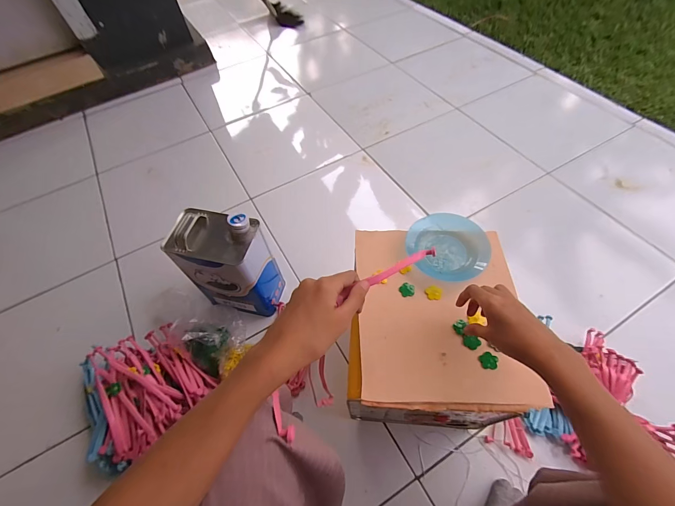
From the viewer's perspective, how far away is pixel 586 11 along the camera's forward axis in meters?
1.768

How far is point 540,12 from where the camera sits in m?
1.764

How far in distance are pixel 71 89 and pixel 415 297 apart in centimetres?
144.0

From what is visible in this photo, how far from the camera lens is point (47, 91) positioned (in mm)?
1128

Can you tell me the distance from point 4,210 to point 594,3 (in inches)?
114.15

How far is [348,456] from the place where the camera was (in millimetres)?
599

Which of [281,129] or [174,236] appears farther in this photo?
[281,129]

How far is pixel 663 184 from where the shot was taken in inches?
35.24

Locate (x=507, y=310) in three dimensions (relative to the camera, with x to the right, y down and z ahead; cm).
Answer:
(19.0, 6.4, 35.8)

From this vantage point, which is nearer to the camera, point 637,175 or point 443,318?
point 443,318

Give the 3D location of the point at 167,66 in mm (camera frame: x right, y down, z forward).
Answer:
(-689, -756, 1297)

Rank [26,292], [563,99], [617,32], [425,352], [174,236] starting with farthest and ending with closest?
[617,32] > [563,99] > [26,292] > [174,236] > [425,352]

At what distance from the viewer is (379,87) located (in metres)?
1.246

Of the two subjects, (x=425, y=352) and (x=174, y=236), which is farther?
(x=174, y=236)

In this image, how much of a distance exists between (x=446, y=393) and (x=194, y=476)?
0.309 meters

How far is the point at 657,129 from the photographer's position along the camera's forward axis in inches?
37.37

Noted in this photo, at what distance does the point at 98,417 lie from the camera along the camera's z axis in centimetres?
57.2

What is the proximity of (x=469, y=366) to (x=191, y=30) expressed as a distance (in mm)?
1541

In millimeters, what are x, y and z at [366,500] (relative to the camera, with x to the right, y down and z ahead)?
(49, 424, 547)

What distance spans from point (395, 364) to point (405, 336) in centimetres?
4.3

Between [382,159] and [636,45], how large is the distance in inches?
64.96

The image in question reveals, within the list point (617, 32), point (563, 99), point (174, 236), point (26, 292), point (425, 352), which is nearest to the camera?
point (425, 352)

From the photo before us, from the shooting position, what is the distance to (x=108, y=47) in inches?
45.89
